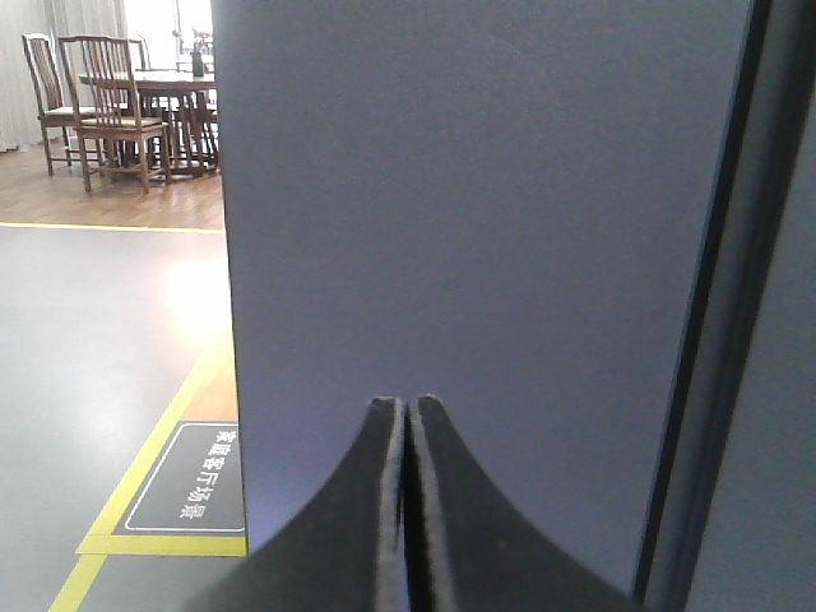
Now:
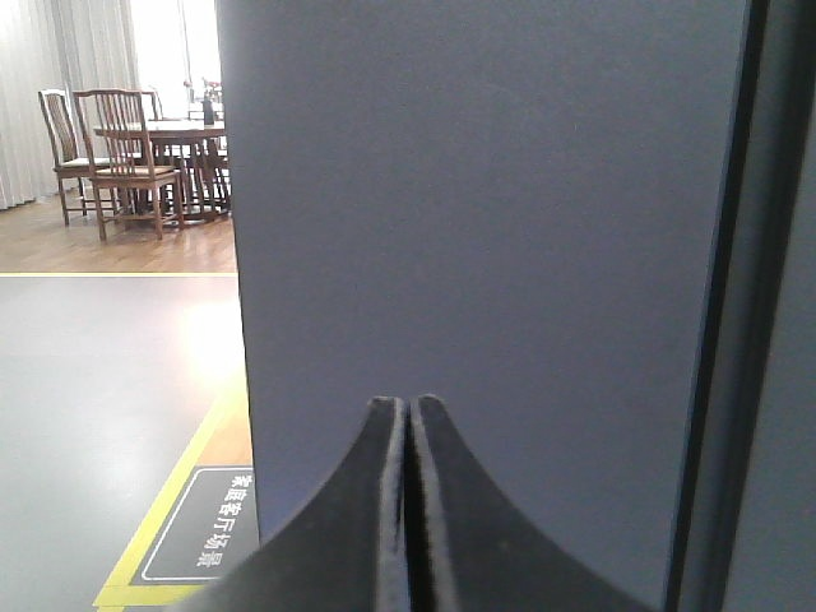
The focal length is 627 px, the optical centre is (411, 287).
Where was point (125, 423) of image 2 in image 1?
[109, 377]
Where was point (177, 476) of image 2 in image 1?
[161, 430]
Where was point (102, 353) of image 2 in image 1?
[86, 306]
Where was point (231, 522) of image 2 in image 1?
[214, 476]
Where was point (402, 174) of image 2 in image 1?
[397, 130]
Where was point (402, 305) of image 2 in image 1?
[392, 264]
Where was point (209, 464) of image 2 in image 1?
[193, 419]
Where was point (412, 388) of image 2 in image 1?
[400, 348]
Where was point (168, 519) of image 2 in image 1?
[152, 472]
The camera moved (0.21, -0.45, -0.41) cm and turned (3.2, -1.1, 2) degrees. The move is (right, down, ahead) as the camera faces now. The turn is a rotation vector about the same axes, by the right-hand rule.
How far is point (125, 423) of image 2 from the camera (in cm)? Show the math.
Same point in image 1: (109, 377)
Lens distortion: small
Without the rotation = (109, 377) rotated by (-3.2, 1.1, -2) degrees = (125, 422)
Disparity in y = 422 - 423 = -1 px, too small to triangulate
Depth ≈ 189.2 cm
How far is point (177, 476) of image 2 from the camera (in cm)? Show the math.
Same point in image 1: (161, 430)
Lens distortion: small
Without the rotation = (161, 430) rotated by (-3.2, 1.1, -2) degrees = (177, 475)
Disparity in y = 475 - 476 = -1 px, too small to triangulate
Depth ≈ 163.1 cm
